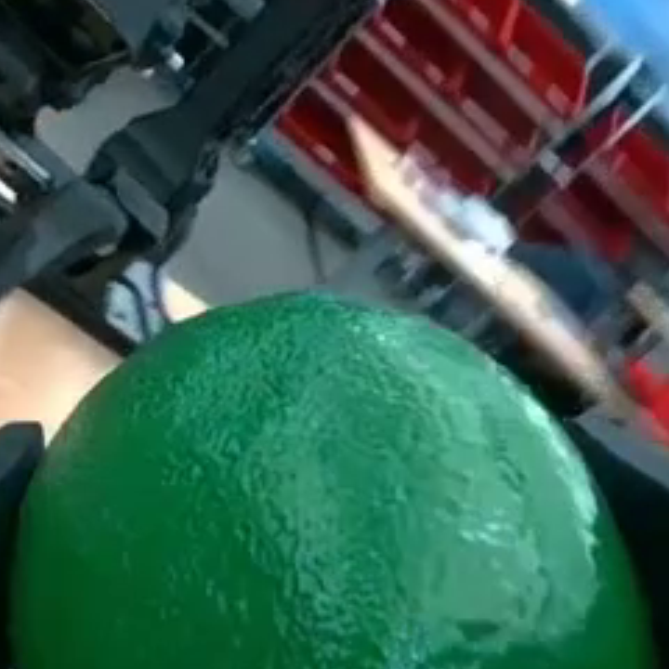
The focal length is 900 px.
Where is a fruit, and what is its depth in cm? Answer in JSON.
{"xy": [327, 600], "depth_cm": 7.0}
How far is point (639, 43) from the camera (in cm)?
418.5
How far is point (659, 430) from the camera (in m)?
2.745
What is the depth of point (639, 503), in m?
0.087
